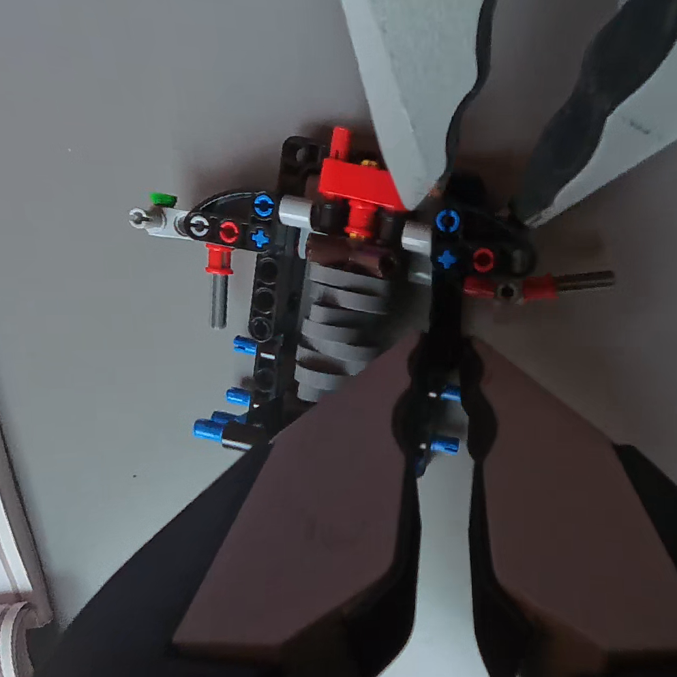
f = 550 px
Question: Which is farther away in this picture, pixel (263, 460) or pixel (306, 558)?
Answer: pixel (263, 460)

Question: Need to know the nearer one: pixel (211, 570) or pixel (428, 343).
Answer: pixel (211, 570)

Question: depth from camera for pixel (95, 222)
I need it in inches. Round it.
Answer: approximately 8 in

Question: Quick one: depth of pixel (329, 592) (inches)? Round it.
Answer: approximately 3 in

Question: What's the range from the camera to pixel (655, 11) (inches)? Round it.
Answer: approximately 3 in

